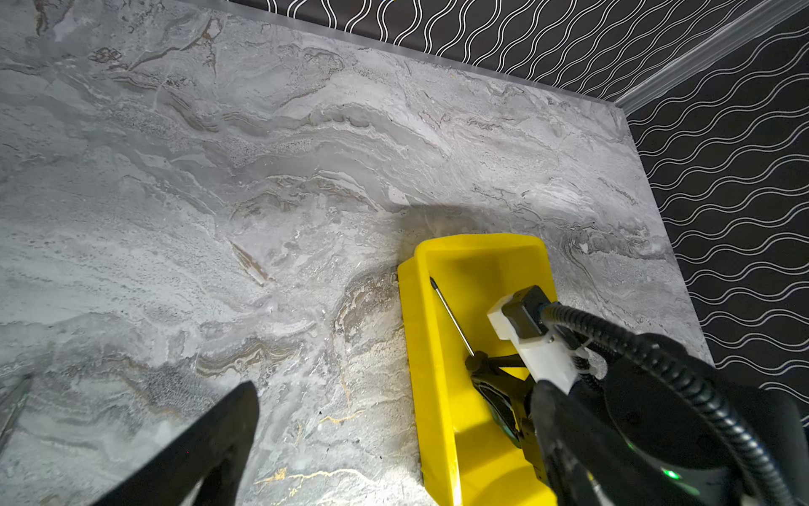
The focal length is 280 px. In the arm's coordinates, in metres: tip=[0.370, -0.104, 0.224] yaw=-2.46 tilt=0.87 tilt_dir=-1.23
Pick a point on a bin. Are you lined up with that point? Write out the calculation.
Bin: pixel (420, 350)
Where the gripper would land, going straight down: (315, 366)
Offset right in the image ≈ 0.095 m
Offset up in the image ≈ 0.013 m
Image right, in the arm's axes = (cos(yaw), sin(yaw)) = (cos(-2.46), sin(-2.46)) = (-0.777, -0.630)
Image up, in the arm's axes = (-sin(yaw), cos(yaw)) = (0.630, -0.777)
Move = offset right * image right + offset up * image up = 0.095 * (-0.777, -0.630) + 0.013 * (0.630, -0.777) = (-0.066, -0.070) m
New position = tip + move = (0.370, -0.104) + (-0.066, -0.070) = (0.304, -0.174) m
Distance to move = sqrt((-0.066)^2 + (-0.070)^2) = 0.096 m
Lined up (within 0.02 m)? 0.096 >= 0.02, so no
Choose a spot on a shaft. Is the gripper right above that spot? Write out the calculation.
Shaft: pixel (453, 319)
Where the gripper would land, going straight down: (315, 366)
Offset right in the image ≈ 0.152 m
Offset up in the image ≈ 0.045 m
Image right, in the arm's axes = (cos(yaw), sin(yaw)) = (cos(-2.46), sin(-2.46)) = (-0.777, -0.630)
Image up, in the arm's axes = (-sin(yaw), cos(yaw)) = (0.630, -0.777)
Move = offset right * image right + offset up * image up = 0.152 * (-0.777, -0.630) + 0.045 * (0.630, -0.777) = (-0.090, -0.131) m
New position = tip + move = (0.370, -0.104) + (-0.090, -0.131) = (0.280, -0.235) m
Distance to move = sqrt((-0.090)^2 + (-0.131)^2) = 0.159 m
Lined up (within 0.02 m)? 0.159 >= 0.02, so no
